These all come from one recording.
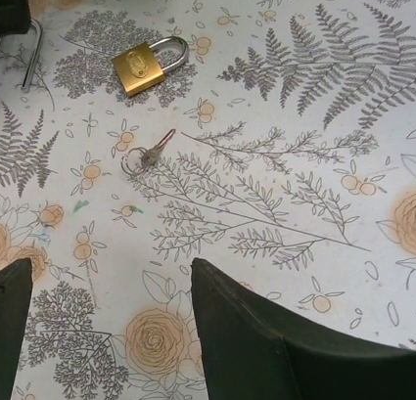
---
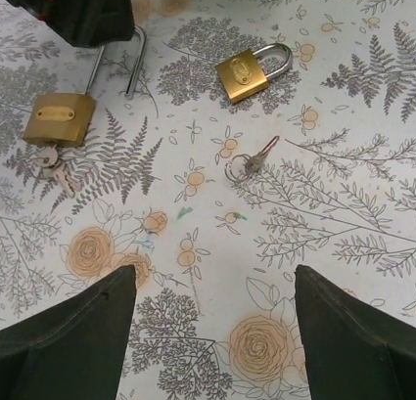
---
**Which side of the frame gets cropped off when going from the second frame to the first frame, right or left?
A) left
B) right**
A

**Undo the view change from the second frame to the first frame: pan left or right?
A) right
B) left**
B

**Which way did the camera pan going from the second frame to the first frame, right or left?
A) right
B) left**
A

